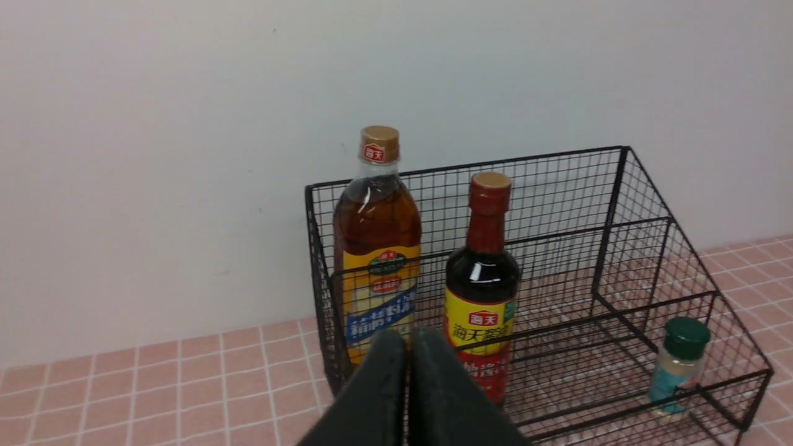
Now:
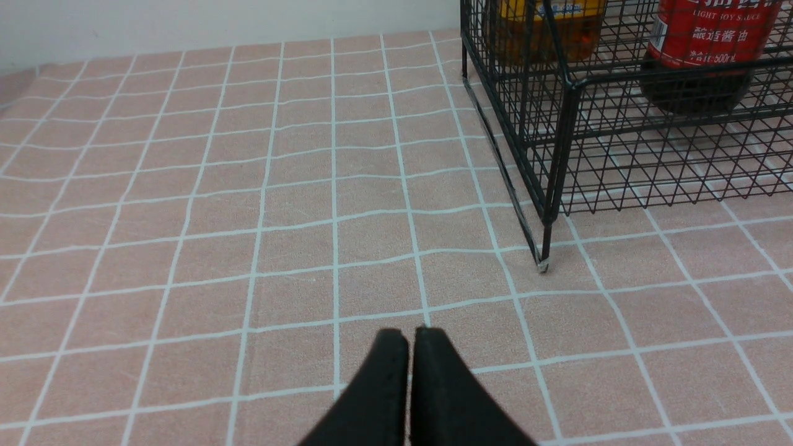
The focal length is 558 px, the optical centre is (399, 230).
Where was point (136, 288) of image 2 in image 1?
out of view
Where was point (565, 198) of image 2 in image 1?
out of view
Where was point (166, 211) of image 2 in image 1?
out of view
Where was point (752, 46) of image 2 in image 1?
[501, 379]
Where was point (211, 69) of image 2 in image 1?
[119, 375]
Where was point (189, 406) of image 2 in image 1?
out of view
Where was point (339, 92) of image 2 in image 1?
[230, 395]
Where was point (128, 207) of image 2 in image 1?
out of view
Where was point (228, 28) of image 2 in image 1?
[133, 336]
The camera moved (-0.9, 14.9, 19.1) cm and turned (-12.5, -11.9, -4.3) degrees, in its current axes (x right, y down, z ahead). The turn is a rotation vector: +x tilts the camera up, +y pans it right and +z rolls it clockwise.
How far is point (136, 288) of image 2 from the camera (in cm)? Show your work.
Match in image 1: out of view, so can't triangulate
Estimated depth ~ 32.2 cm
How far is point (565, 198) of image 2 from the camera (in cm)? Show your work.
Match in image 1: out of view, so can't triangulate
Estimated depth ~ 35.8 cm
